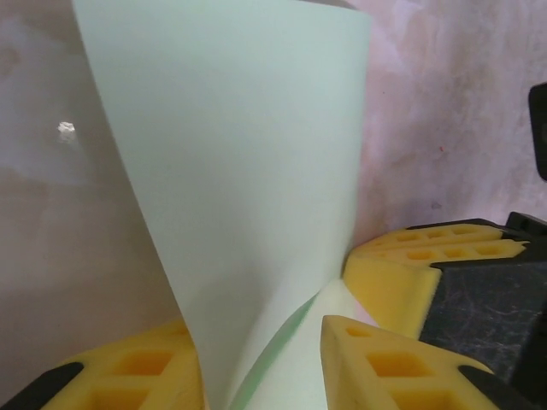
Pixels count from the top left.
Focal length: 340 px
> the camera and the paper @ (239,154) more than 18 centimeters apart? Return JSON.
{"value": false}
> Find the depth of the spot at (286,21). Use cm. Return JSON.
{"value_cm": 9.8}
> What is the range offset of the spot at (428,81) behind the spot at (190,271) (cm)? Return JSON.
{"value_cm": 7.4}
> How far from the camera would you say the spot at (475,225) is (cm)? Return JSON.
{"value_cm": 14.5}
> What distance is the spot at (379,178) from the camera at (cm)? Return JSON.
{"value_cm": 15.1}
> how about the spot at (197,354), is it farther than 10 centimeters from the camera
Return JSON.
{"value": false}
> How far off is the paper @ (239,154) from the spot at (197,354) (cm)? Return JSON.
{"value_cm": 5.2}
